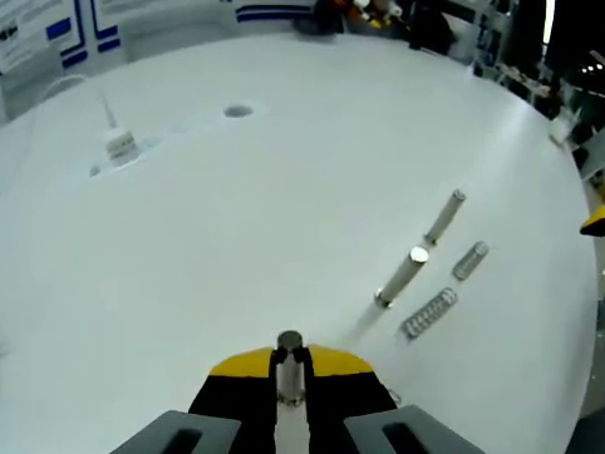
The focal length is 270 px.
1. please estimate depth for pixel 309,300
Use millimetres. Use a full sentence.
The distance between the lens and pixel 309,300 is 182 millimetres.
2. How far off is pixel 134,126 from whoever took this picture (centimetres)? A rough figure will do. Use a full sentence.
The estimated depth of pixel 134,126 from the camera is 31 centimetres.
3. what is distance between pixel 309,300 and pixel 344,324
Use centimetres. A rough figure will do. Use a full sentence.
distance from pixel 309,300 to pixel 344,324 is roughly 3 centimetres
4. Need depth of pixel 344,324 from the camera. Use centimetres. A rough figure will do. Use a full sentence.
Measured from the camera, pixel 344,324 is 17 centimetres away.
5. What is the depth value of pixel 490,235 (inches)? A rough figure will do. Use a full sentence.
Seen from the camera, pixel 490,235 lies at a depth of 10 inches.
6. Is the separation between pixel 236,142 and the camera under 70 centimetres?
Yes.
